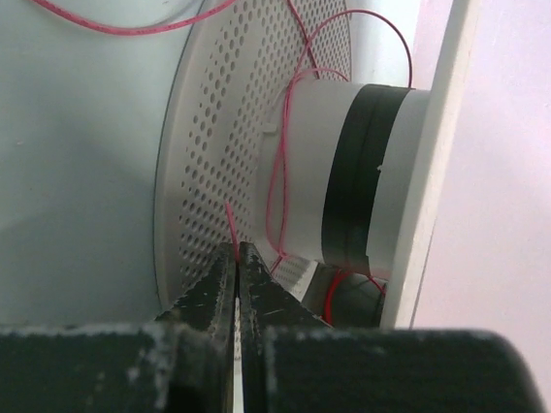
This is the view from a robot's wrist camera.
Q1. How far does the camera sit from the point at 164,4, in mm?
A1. 100 millimeters or so.

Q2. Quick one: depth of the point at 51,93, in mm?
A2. Around 76 millimeters.

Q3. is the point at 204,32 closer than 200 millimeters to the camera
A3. Yep

